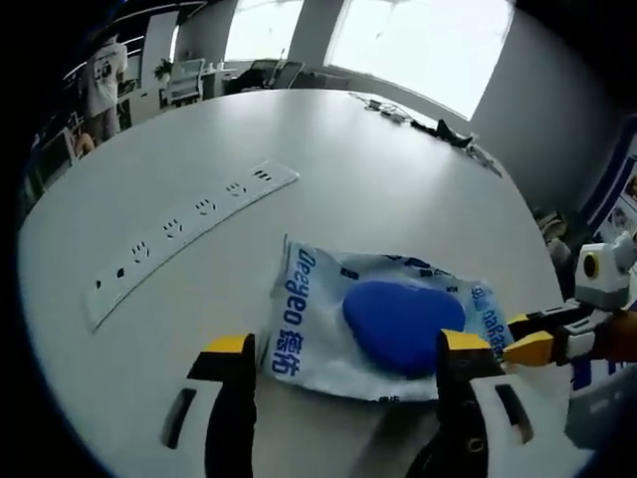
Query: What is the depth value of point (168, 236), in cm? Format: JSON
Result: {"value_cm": 15.1}
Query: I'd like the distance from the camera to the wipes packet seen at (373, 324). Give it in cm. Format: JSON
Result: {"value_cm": 13.5}
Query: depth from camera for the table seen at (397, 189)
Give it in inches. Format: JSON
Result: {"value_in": 11.8}
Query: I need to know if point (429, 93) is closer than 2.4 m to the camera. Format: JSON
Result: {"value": true}
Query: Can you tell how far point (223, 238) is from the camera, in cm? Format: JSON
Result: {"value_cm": 16.8}
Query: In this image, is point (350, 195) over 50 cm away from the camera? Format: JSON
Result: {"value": false}
